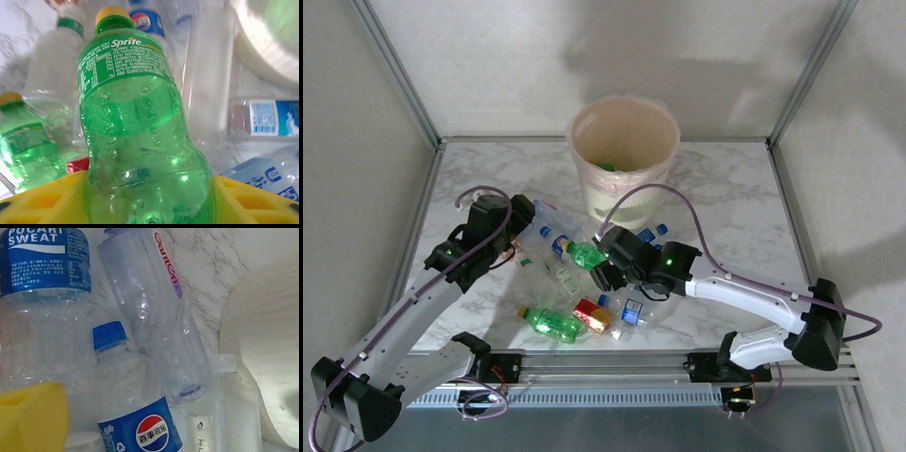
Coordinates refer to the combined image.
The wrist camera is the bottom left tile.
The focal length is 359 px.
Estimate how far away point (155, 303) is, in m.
0.301
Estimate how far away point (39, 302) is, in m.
0.252
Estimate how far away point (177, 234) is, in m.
0.390
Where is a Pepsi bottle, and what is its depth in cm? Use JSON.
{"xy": [130, 428], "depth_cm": 25.9}
